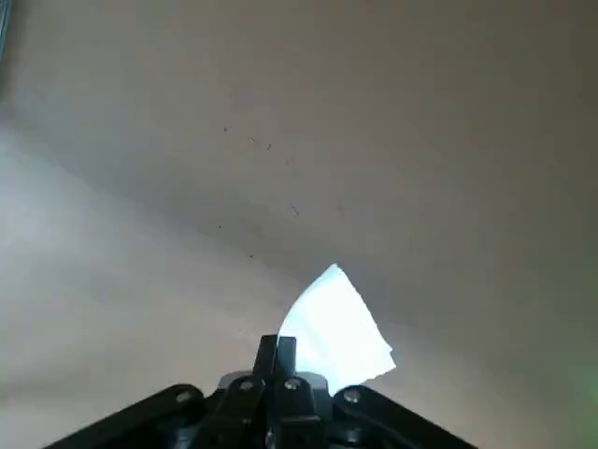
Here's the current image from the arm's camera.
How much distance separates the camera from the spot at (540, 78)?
40.3cm, roughly.
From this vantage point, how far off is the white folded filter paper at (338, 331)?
17.8cm.
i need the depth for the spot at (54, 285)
Maybe 49.1cm.
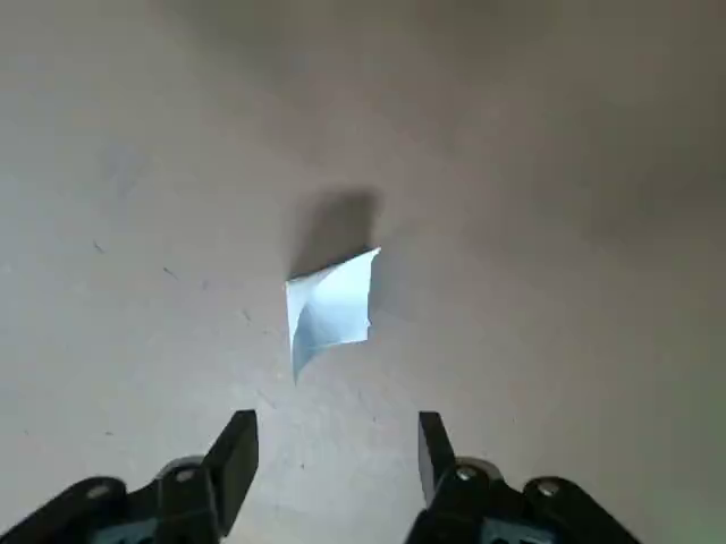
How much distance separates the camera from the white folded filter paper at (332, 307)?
23.5cm, roughly.
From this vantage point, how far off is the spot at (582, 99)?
21.9cm.
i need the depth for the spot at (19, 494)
Maybe 27.6cm.
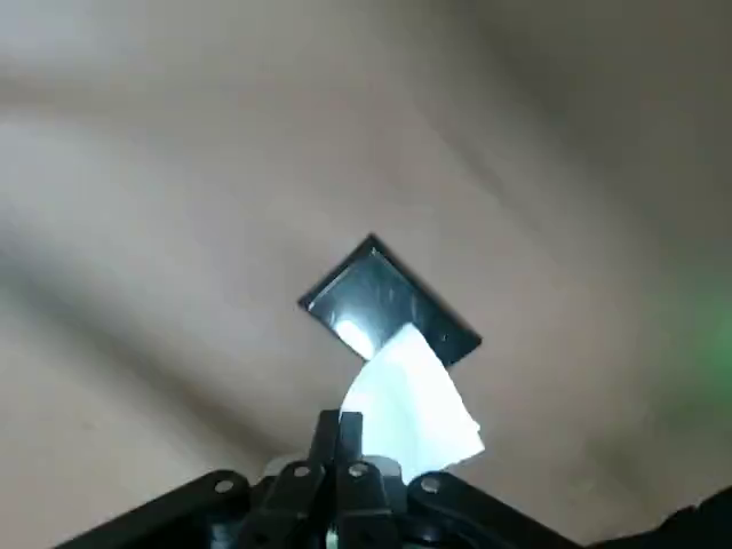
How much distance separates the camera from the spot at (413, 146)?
48.3cm, roughly.
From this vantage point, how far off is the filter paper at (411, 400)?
17.7cm.
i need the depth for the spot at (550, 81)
Maybe 45.0cm.
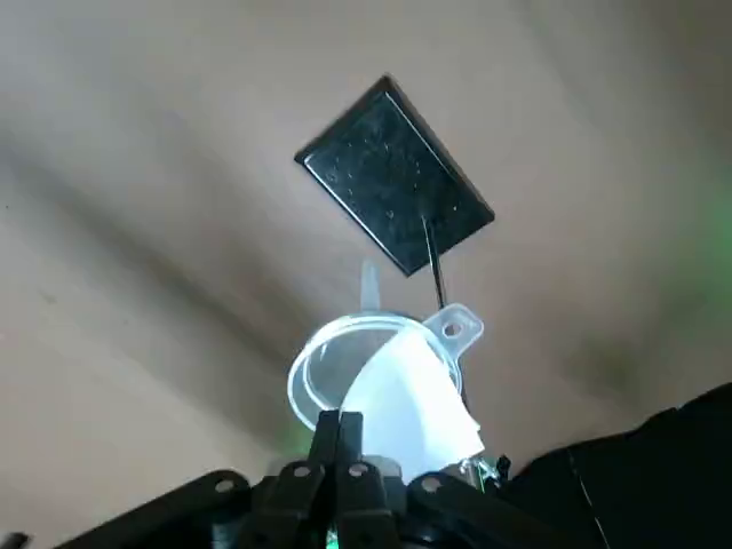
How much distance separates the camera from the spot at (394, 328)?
20.2cm, roughly.
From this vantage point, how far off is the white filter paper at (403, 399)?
17.1cm.
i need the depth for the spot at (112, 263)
Maybe 57.8cm.
